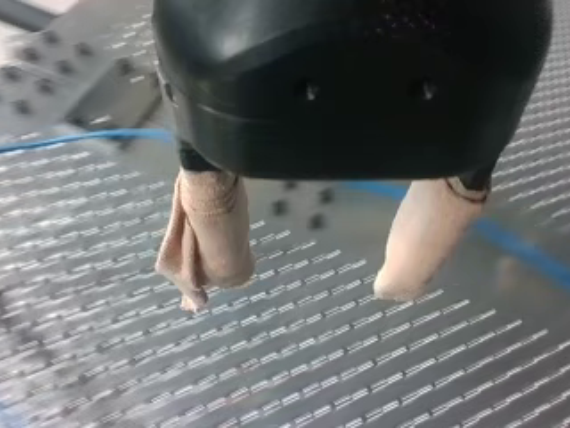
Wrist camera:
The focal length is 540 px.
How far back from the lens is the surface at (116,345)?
That's 12.7 inches.
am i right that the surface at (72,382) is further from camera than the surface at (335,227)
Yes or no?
no
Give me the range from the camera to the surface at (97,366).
About 12.3 inches from the camera.
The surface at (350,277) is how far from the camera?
About 15.3 inches from the camera.
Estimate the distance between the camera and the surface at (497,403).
13.7 inches or so.
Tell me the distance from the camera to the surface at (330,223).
That's 16.5 inches.
